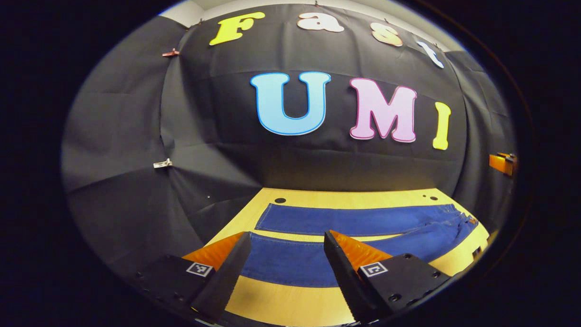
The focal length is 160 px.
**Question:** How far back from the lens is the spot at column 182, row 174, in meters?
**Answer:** Around 0.719 meters

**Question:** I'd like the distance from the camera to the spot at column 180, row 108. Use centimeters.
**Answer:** Around 60.7 centimeters

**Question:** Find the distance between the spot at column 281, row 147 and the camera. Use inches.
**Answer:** Around 26.4 inches

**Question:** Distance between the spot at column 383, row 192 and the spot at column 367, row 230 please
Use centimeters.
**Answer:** Around 38.6 centimeters

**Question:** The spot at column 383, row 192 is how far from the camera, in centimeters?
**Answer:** Around 72.9 centimeters

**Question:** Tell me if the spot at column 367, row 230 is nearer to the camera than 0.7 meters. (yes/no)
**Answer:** Yes

